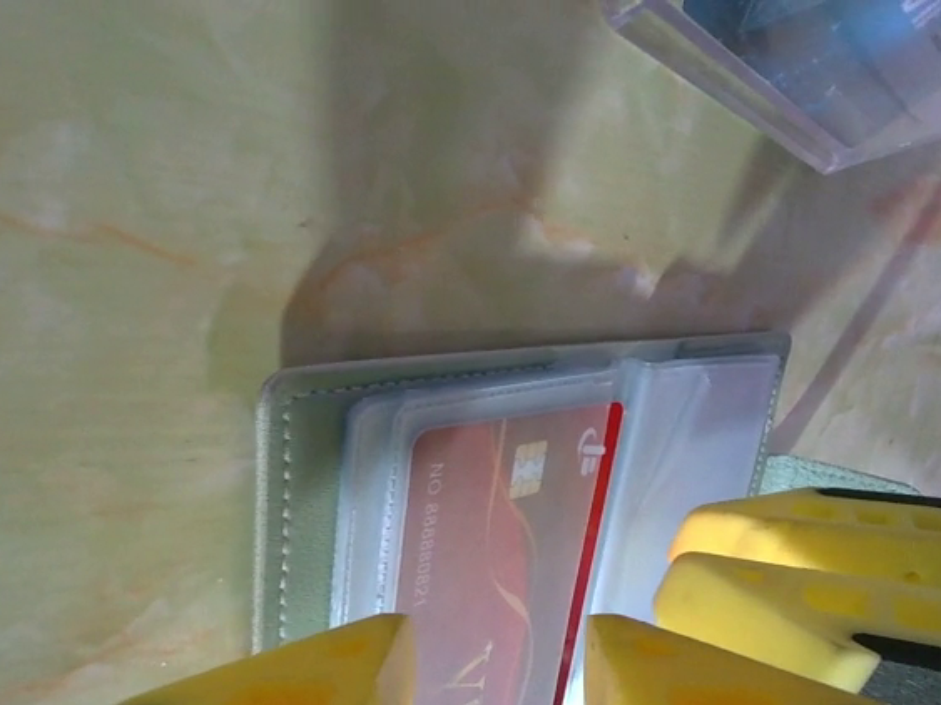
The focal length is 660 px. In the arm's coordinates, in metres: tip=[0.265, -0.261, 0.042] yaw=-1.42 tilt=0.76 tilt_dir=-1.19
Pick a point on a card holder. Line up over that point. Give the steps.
Card holder: pixel (298, 502)
Where the gripper would land: (414, 546)
Gap right in the picture ~ -0.016 m
Gap up in the picture ~ 0.012 m
Picture right, in the arm's axes = (cos(yaw), sin(yaw)) = (cos(-1.42), sin(-1.42)) = (0.150, -0.989)
Picture up, in the arm's axes = (-sin(yaw), cos(yaw)) = (0.989, 0.150)
Move = gap right * picture right + gap up * picture up = -0.016 * (0.150, -0.989) + 0.012 * (0.989, 0.150) = (0.009, 0.018) m
Goal = tip + move = (0.265, -0.261) + (0.009, 0.018) = (0.274, -0.243) m
Length of the move = sqrt(0.009**2 + 0.018**2) = 0.02012 m
Lined up before moving (within 0.02 m)? 0.02012 >= 0.02, so no
